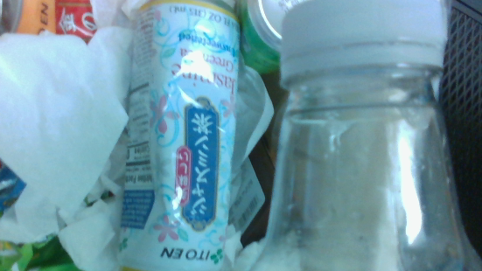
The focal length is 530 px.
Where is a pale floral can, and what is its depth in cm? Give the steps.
Pixel: (185, 68)
Edges: (130, 135), (234, 142)
Size in the image = √((234 - 130)² + (142 - 135)²) = 104 px
Actual size ≈ 6.0 cm
Distance from the camera = focal length × actual size / size in the image = 530 × 6.0 / 104 = 30.6 cm
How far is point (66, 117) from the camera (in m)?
0.268
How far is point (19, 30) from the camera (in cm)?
28.2
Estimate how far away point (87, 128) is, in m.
0.271
